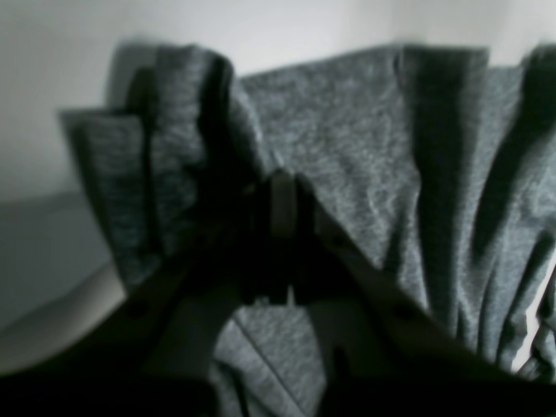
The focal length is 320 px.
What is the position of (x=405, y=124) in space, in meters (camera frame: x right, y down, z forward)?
(0.067, -0.044, 0.169)

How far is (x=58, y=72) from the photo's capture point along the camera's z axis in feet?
0.30

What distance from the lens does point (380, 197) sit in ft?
0.57

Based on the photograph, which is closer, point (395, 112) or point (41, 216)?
point (41, 216)

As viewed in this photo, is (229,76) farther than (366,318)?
Yes

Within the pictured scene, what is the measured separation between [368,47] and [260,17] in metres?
0.05

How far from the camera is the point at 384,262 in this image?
194 millimetres

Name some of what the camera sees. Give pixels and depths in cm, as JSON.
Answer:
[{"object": "t-shirt", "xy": [345, 162], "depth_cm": 15.5}]

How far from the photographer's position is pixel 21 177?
0.310 feet

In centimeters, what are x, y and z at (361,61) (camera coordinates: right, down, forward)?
(3.8, -6.6, 14.3)

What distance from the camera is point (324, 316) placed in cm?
8.7

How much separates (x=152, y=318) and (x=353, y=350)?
0.04 m

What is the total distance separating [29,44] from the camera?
0.286 feet

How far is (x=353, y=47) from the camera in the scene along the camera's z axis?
139mm

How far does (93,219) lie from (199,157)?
43 millimetres

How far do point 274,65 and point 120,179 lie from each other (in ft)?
0.24

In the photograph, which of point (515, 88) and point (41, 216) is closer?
point (41, 216)

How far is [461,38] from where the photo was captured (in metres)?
0.17
